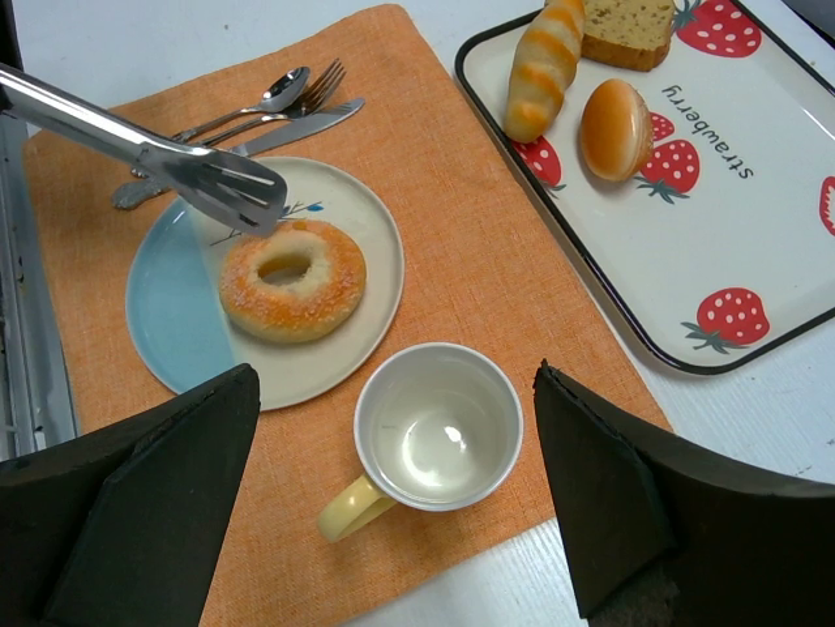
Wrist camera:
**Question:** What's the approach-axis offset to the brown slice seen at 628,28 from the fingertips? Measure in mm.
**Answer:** It's 393 millimeters.

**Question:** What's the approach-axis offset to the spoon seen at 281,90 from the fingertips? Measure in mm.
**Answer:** It's 351 millimeters.

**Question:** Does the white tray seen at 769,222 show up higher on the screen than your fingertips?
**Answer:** Yes.

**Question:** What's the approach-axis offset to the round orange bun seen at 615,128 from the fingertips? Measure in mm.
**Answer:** It's 271 millimeters.

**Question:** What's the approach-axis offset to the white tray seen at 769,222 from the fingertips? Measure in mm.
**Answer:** It's 223 millimeters.

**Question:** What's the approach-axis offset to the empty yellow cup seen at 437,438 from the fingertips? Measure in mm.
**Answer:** It's 69 millimeters.

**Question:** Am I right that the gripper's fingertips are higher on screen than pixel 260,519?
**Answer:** Yes.

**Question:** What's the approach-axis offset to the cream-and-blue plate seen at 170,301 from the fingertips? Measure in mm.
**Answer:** It's 168 millimeters.

